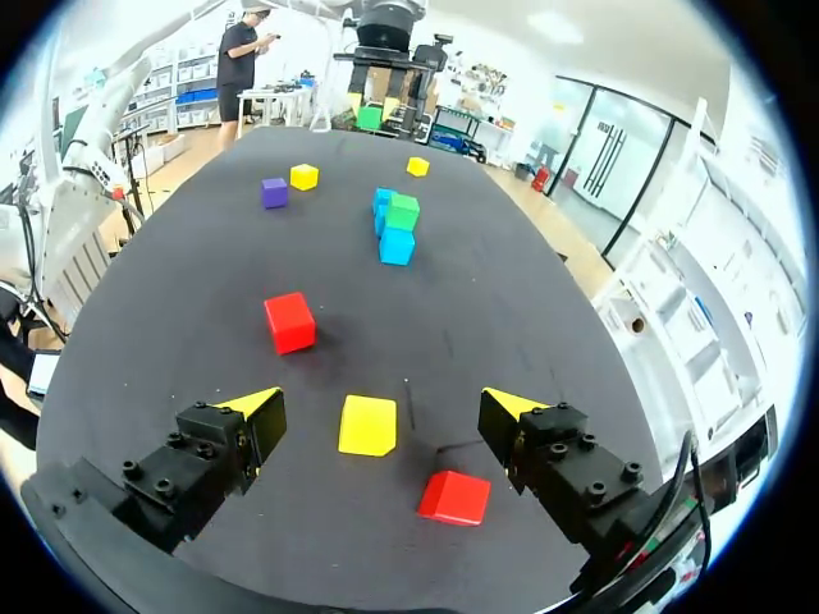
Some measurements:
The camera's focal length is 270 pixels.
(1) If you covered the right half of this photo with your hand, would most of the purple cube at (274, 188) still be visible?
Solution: yes
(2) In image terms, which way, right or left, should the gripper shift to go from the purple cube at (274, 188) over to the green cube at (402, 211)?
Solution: right
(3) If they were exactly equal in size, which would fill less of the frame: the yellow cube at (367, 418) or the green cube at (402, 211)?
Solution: the green cube
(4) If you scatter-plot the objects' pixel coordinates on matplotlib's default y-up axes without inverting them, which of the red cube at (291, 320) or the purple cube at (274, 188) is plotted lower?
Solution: the purple cube
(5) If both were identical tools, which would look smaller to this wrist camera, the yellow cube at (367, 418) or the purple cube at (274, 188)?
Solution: the purple cube
